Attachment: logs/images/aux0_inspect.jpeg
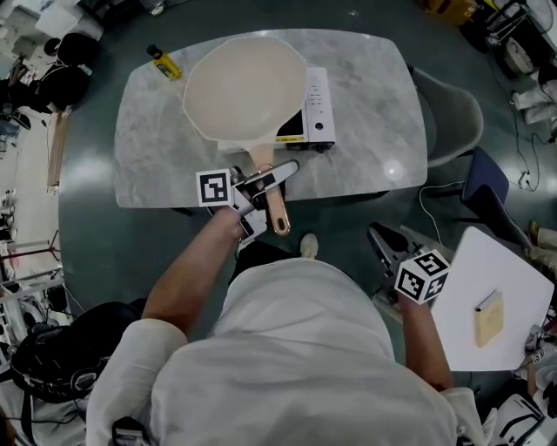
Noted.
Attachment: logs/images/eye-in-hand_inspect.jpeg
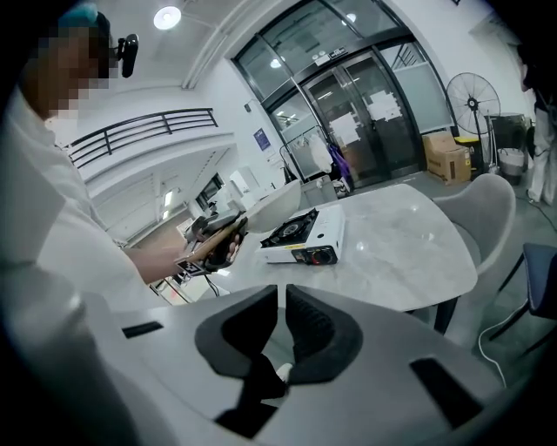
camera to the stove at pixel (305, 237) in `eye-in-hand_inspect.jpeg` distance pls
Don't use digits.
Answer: forty-three centimetres
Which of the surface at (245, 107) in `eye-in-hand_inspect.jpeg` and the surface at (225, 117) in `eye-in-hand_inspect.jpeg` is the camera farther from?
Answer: the surface at (225, 117) in `eye-in-hand_inspect.jpeg`
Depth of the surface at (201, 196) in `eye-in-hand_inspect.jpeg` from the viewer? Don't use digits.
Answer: five hundred thirty-two centimetres
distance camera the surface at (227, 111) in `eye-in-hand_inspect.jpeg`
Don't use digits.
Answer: two hundred sixty-six centimetres
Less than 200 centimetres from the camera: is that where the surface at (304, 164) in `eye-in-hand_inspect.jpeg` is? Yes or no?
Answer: no
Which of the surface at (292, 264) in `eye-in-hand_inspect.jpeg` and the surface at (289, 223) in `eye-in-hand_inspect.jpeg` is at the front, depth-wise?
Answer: the surface at (292, 264) in `eye-in-hand_inspect.jpeg`
